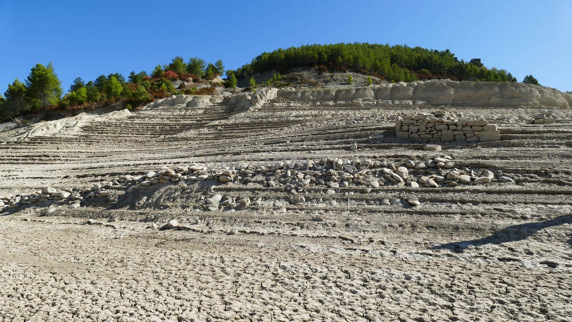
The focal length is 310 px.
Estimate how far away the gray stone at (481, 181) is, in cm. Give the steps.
Edges: (473, 181), (491, 180)
True size ~ 34.7 cm
Size in the image = sqrt((491 - 473)**2 + (181 - 180)**2) = 18 px
Distance = focal length * true size / size in the image = 310 * 34.7 / 18 = 597.6 cm
